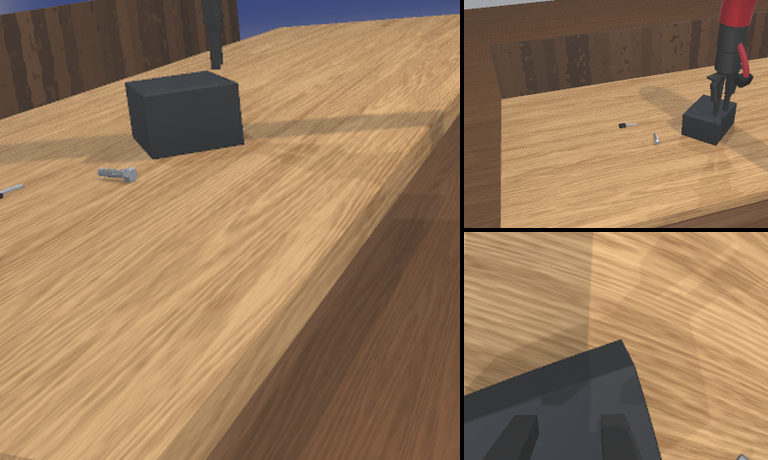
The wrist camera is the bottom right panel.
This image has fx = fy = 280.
Operator: Which is more close to camera, the box at [562, 442] or pixel [757, 364]?
A) the box at [562, 442]
B) pixel [757, 364]
Robot: A) the box at [562, 442]
Operator: Report the depth value at pixel [753, 318].
A) 58.2cm
B) 18.9cm
C) 33.1cm
Robot: B) 18.9cm
Operator: If I'm looking through this camera, how far away is pixel [494, 242]?
A) 2.0cm
B) 8.1cm
C) 4.0cm
D) 16.5cm
Robot: D) 16.5cm
Operator: farther from camera: pixel [488, 444] or pixel [468, 371]?
A) pixel [488, 444]
B) pixel [468, 371]
Robot: B) pixel [468, 371]
Operator: what is distance between the box at [562, 442] and pixel [488, 444]
A) 4.0cm
B) 6.2cm
C) 9.8cm
D) 15.4cm
Robot: A) 4.0cm
Operator: What depth would a depth sensor at the camera report for pixel [623, 330]?
A) 11.8cm
B) 18.4cm
Robot: B) 18.4cm
